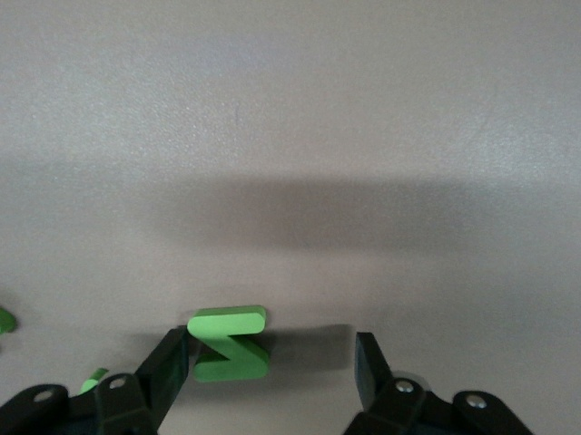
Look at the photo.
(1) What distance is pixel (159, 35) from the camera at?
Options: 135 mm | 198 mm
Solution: 135 mm
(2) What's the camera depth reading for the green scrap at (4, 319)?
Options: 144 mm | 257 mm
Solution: 144 mm
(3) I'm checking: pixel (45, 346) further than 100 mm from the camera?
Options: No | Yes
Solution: Yes
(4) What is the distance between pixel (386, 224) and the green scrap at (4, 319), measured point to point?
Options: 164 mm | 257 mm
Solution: 164 mm
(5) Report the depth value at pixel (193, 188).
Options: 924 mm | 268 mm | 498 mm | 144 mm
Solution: 144 mm
